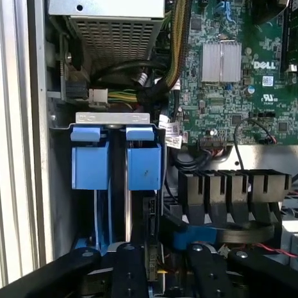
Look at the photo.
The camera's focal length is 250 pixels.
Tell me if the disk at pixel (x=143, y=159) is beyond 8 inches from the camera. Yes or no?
No.
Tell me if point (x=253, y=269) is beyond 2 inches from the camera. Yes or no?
Yes.
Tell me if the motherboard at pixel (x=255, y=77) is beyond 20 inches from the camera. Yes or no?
No.
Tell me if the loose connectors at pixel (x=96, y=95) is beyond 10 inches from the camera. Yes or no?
No.
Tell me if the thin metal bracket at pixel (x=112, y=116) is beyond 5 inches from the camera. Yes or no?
Yes.
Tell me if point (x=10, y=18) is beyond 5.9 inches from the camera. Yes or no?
Yes.
